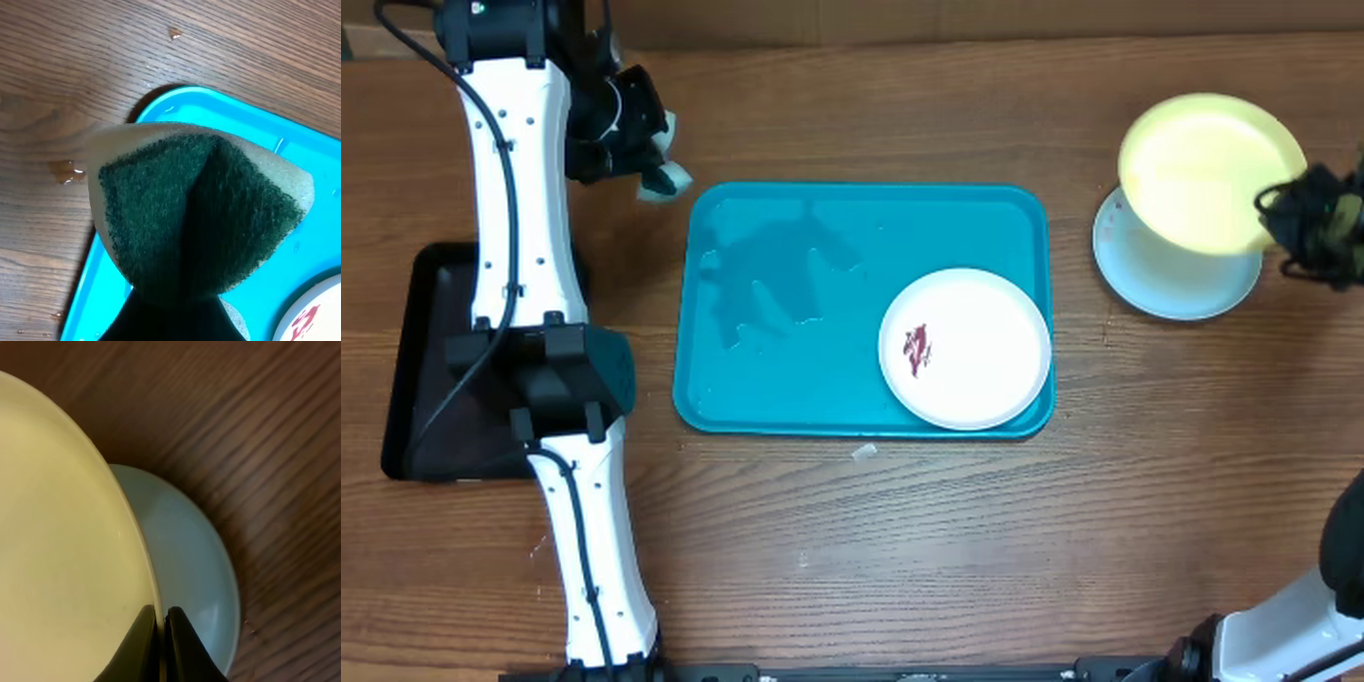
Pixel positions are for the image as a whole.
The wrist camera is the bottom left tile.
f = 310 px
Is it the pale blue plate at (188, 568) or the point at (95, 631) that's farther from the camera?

The pale blue plate at (188, 568)

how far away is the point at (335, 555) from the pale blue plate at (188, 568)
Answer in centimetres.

8.8 centimetres

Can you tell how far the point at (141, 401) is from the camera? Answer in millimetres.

218 millimetres

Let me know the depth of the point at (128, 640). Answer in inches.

2.7 inches

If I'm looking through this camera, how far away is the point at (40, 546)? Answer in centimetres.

11.0 centimetres

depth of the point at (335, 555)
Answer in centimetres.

18.3 centimetres

